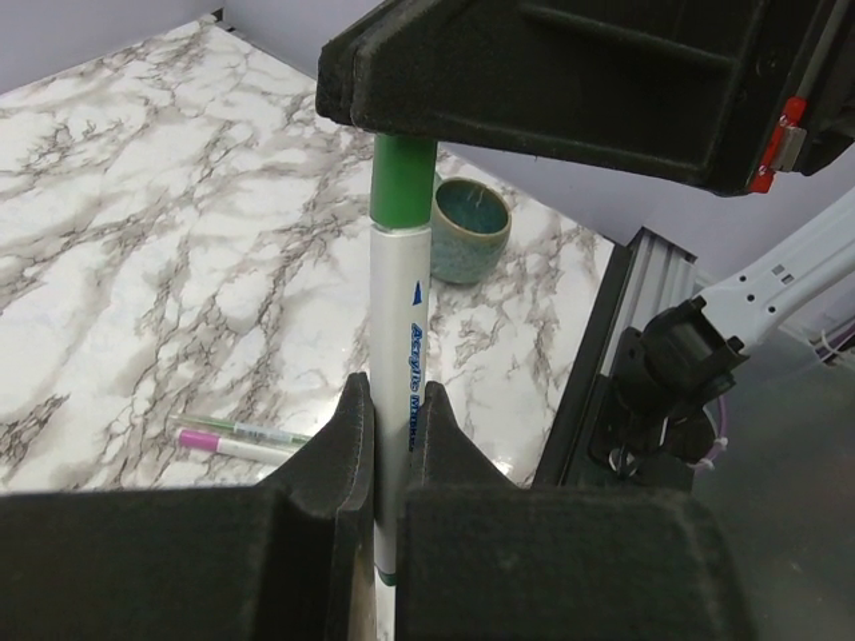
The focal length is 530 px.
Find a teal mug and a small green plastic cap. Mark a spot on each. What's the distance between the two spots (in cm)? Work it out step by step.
Teal mug: at (470, 217), depth ≈ 60.9 cm
Small green plastic cap: at (405, 160), depth ≈ 10.0 cm
Offset in the image plane ≈ 10.9 cm
Depth offset = 60.9 − 10.0 = 50.9 cm
Straight-line distance = √(offset in the image plane² + depth offset²) = √(10.9² + 50.9²) = 52.1 cm
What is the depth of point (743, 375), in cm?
65.8
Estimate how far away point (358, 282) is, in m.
0.57
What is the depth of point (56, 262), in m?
0.48
